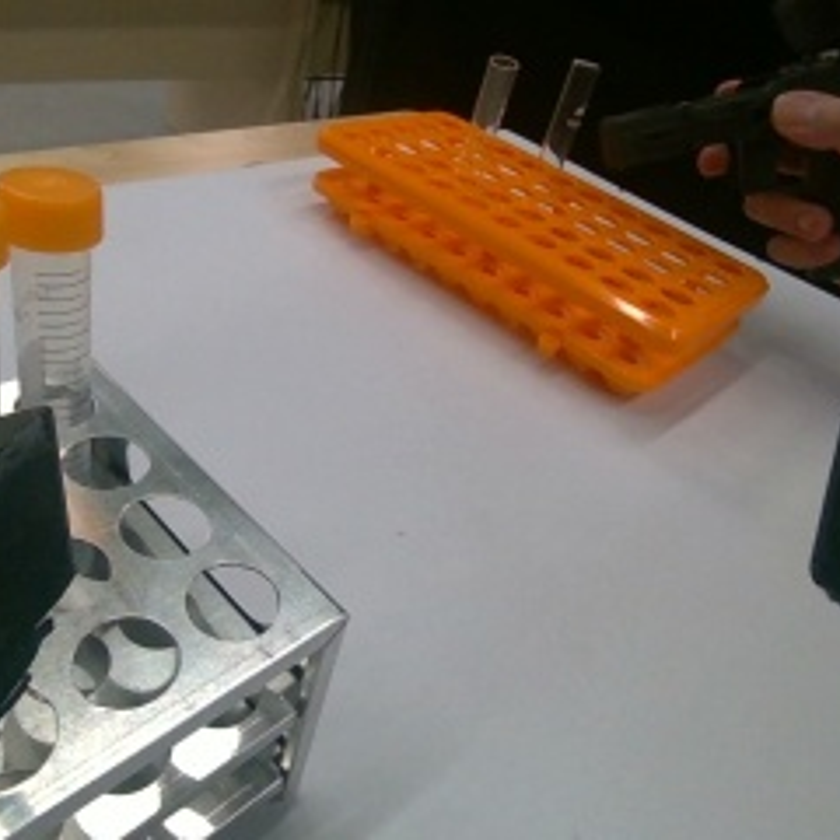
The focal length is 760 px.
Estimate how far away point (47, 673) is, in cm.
13.0
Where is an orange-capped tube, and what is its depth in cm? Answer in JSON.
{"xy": [47, 197], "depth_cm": 14.7}
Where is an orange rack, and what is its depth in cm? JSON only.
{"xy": [624, 299], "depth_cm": 35.2}
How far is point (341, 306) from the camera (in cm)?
38.8
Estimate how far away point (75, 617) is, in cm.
13.9
